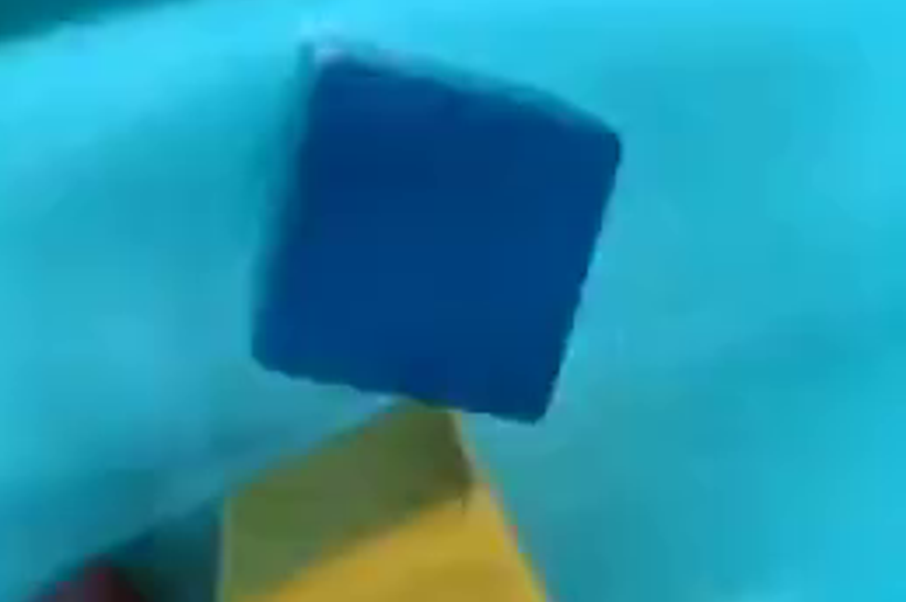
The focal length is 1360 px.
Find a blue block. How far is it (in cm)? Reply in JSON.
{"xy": [432, 232], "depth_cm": 20.9}
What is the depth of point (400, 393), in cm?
21.5
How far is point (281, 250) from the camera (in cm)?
21.0
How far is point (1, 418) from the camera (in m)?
0.259
